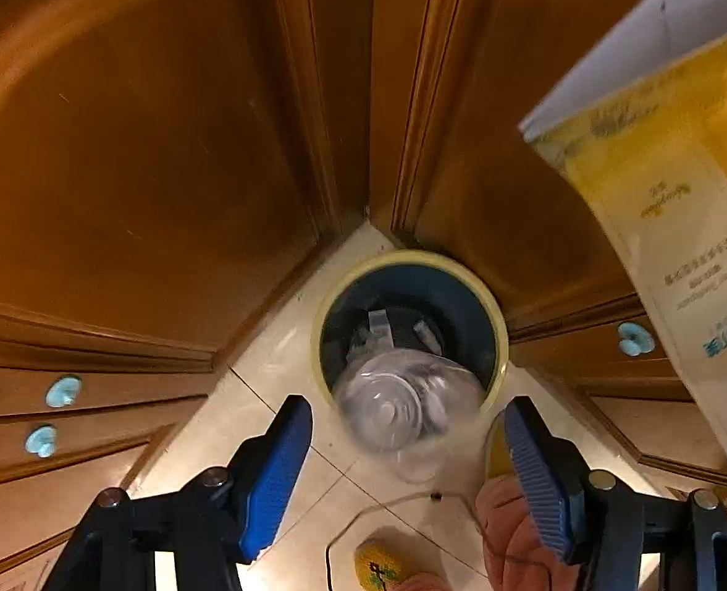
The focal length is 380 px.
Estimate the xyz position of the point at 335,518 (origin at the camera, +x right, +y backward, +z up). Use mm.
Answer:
(-61, -618, -409)

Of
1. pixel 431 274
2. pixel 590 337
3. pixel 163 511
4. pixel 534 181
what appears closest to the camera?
pixel 163 511

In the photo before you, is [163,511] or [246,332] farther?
[246,332]

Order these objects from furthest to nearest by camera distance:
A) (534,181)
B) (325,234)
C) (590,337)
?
(325,234)
(590,337)
(534,181)

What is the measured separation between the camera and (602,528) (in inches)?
1.92

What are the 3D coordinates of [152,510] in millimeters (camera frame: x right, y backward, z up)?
(-48, -65, -46)

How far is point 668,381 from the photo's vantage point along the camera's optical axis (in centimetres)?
28.7

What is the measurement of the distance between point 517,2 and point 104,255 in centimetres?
28.6

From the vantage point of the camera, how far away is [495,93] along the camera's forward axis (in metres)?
0.215

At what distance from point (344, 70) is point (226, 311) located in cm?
31.3

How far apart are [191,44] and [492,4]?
0.527 feet

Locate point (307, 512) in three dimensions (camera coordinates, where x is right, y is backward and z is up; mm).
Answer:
(-113, -620, -399)

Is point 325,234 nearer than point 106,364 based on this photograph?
No

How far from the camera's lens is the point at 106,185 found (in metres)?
0.173

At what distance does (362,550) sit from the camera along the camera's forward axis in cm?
58.7

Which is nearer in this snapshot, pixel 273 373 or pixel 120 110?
pixel 120 110

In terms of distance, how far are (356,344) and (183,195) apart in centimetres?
45.3

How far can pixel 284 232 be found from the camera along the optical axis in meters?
0.435

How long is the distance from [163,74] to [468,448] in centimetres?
69.3

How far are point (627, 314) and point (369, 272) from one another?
29.9 cm

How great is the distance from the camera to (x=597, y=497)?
0.189 feet

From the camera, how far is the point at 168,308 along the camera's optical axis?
0.331m

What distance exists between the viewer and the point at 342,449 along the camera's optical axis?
64.3 cm
